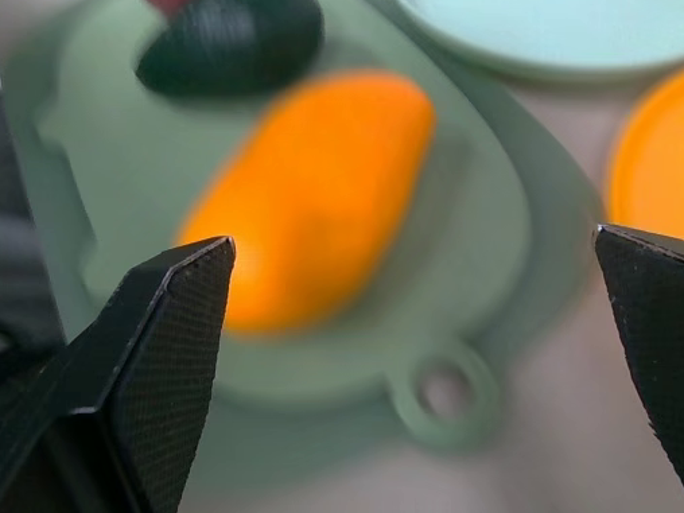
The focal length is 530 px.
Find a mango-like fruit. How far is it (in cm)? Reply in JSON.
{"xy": [313, 198], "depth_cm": 16.2}
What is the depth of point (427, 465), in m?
0.161
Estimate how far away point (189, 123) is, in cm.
24.9
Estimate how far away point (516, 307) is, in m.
0.187
